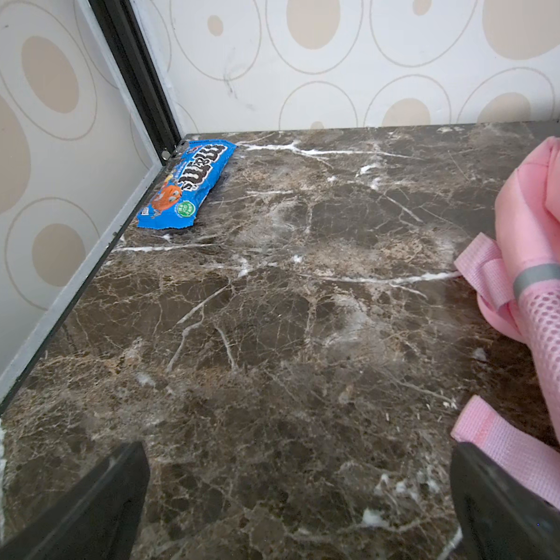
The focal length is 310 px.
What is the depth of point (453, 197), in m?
0.275
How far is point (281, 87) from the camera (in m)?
0.394
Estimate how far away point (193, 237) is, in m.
0.282
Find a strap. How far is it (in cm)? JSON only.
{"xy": [506, 438], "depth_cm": 15.5}
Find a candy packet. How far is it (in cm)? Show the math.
Position in the image: (186, 185)
Edges: (170, 174), (205, 199)
Size in pixels = sqrt((205 - 170)^2 + (199 - 174)^2) = 43 px
True size ≈ 4.5 cm
Distance from the camera = focal length * true size / size in pixels = 310 * 4.5 / 43 = 32.4 cm
